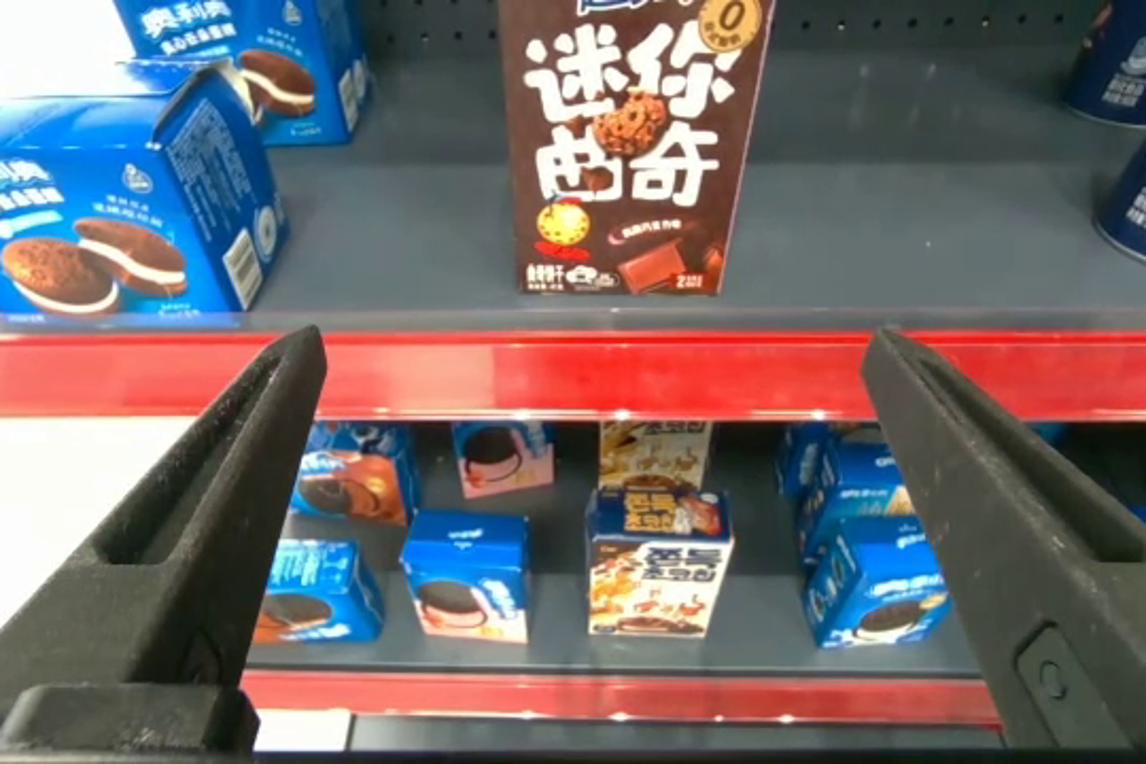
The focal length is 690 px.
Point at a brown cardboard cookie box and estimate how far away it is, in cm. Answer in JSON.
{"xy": [635, 139], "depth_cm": 25.8}
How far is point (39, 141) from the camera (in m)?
0.243
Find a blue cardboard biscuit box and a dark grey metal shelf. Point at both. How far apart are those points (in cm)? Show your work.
Blue cardboard biscuit box: pixel (83, 202), depth ≈ 25.6 cm
Dark grey metal shelf: pixel (400, 268), depth ≈ 32.5 cm
Difference in the image plane ≈ 10.6 cm
Depth difference = 32.5 − 25.6 = 6.9 cm
Straight-line distance = √(difference in the image plane² + depth difference²) = √(10.6² + 6.9²) = 12.6 cm
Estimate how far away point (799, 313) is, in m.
0.300
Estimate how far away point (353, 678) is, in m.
0.586
